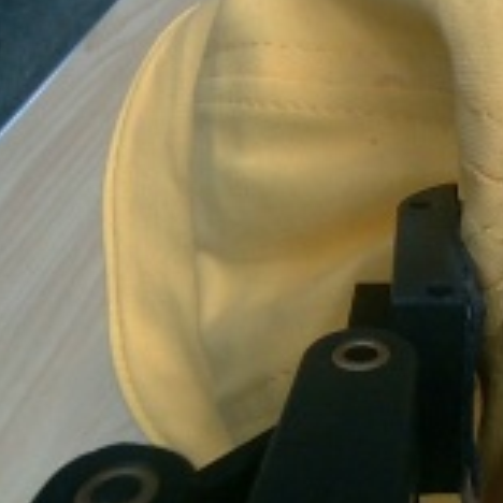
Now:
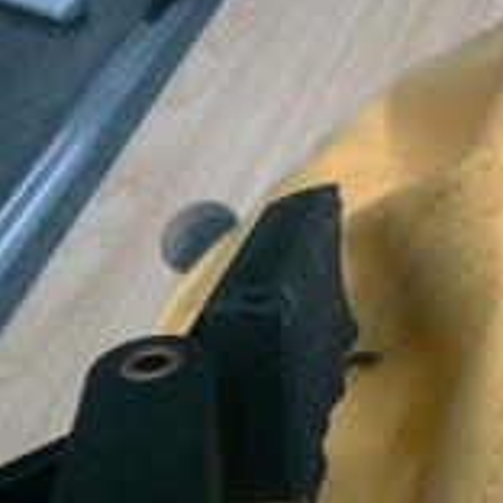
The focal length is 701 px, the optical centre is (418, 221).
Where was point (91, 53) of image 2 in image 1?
out of view
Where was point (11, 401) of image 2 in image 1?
out of view
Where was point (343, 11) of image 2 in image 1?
out of view
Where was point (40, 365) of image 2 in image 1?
out of view
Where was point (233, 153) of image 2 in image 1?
out of view
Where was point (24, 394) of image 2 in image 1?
out of view
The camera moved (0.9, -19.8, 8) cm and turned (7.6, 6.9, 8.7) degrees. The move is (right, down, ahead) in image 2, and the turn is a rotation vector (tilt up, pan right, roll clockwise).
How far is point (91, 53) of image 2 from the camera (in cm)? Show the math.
Same point in image 1: out of view, so can't triangulate
Depth by eye ≈ 132.8 cm
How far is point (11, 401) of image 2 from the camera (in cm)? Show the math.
Same point in image 1: out of view, so can't triangulate
Depth by eye ≈ 38.9 cm
